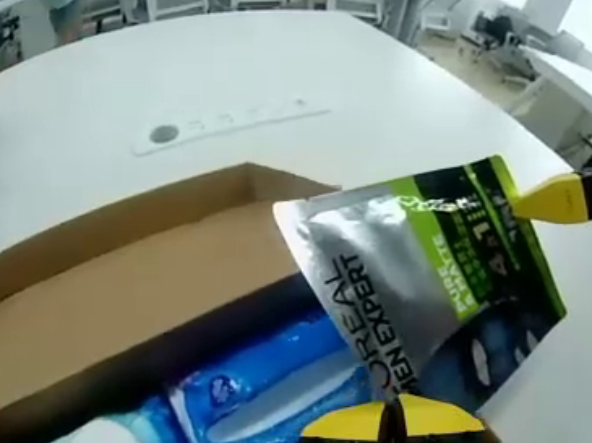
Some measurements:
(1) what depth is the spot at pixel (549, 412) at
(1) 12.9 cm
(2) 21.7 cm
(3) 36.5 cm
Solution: (2)
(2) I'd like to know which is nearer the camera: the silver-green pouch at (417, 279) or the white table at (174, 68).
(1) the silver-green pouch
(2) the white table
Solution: (1)
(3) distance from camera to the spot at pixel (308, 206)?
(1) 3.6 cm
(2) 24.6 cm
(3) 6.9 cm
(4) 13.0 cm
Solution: (4)
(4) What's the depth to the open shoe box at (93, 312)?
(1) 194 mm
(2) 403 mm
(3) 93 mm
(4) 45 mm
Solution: (1)
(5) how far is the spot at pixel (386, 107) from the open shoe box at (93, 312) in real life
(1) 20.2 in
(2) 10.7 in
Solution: (1)
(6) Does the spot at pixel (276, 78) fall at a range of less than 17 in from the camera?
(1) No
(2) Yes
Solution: (1)
